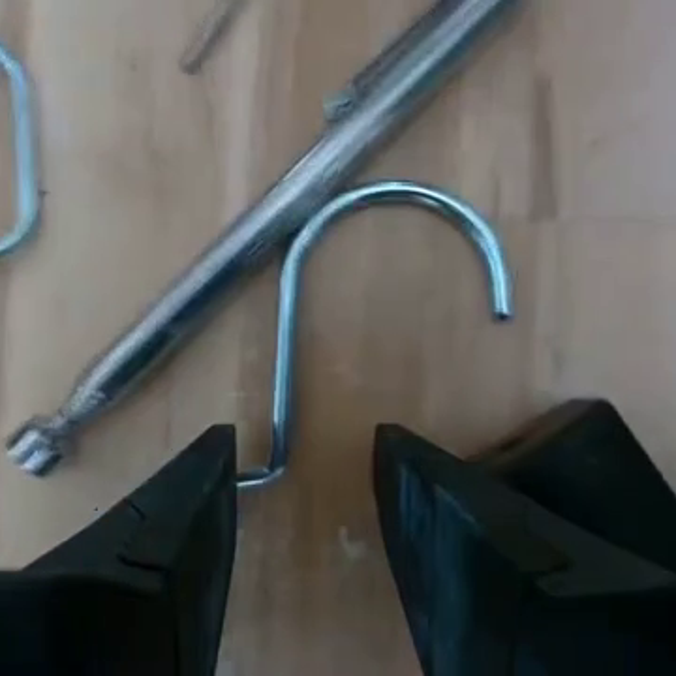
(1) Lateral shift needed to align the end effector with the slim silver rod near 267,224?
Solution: left 0.8 cm
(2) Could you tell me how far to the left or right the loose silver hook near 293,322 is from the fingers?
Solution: left 0.3 cm
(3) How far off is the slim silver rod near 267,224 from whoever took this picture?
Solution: 11.2 cm
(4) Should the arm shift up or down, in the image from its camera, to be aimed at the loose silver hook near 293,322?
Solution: up
